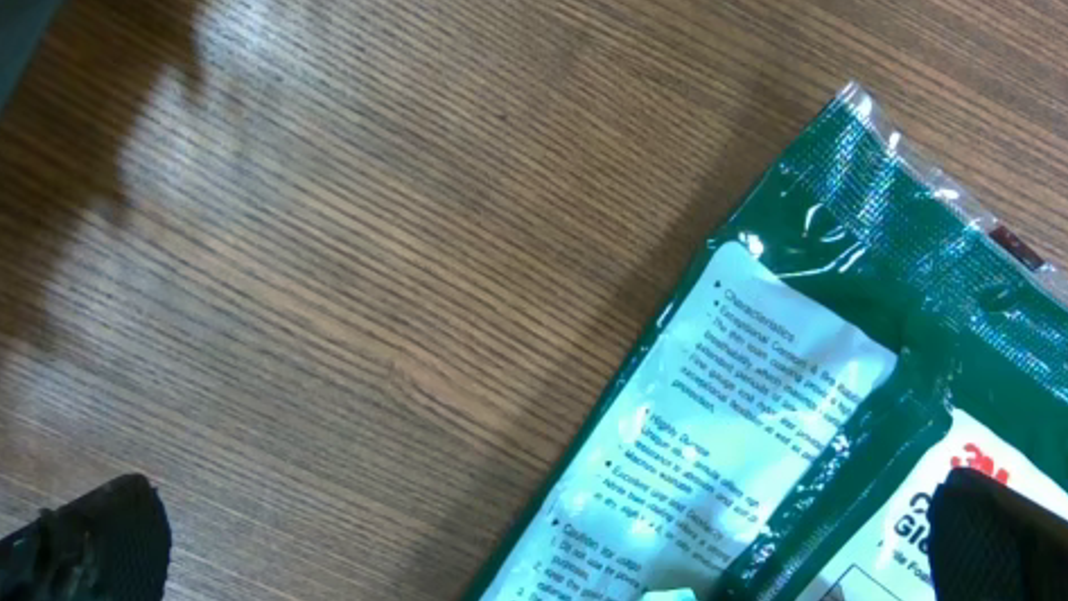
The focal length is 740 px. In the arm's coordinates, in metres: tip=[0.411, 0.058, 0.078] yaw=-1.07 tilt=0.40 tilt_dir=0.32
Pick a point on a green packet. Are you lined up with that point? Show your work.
Green packet: pixel (870, 351)
Where the gripper would land: (516, 368)
Gap right in the image ≈ 0.084 m
Gap up in the image ≈ 0.006 m
Image right, in the arm's axes = (cos(yaw), sin(yaw)) = (cos(-1.07), sin(-1.07)) = (0.480, -0.877)
Image up, in the arm's axes = (-sin(yaw), cos(yaw)) = (0.877, 0.480)
Move = gap right × image right + gap up × image up = 0.084 × (0.480, -0.877) + 0.006 × (0.877, 0.480) = (0.046, -0.071) m
Target = tip + move = (0.411, 0.058) + (0.046, -0.071) = (0.457, -0.013) m
Length of the move = √(0.046² + (-0.071)²) = 0.085 m
Lined up (within 0.02 m)? 0.085 ≥ 0.02, so no
